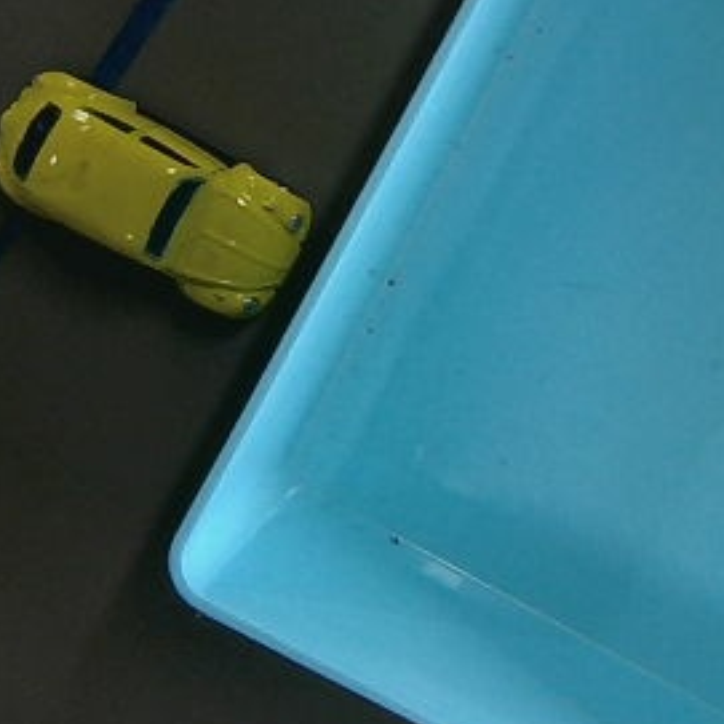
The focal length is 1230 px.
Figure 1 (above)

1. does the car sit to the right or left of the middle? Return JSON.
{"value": "left"}
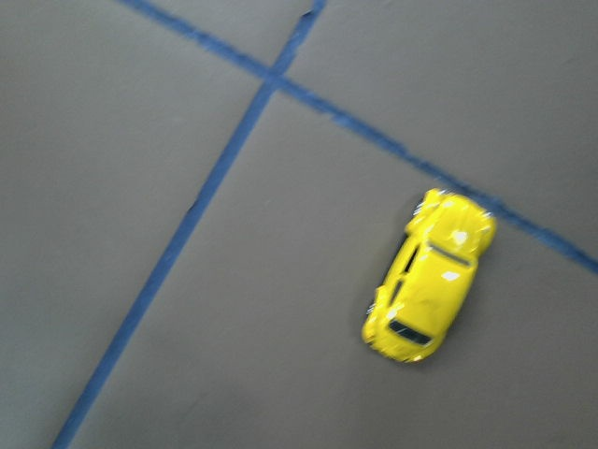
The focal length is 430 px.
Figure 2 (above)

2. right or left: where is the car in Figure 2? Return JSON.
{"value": "right"}
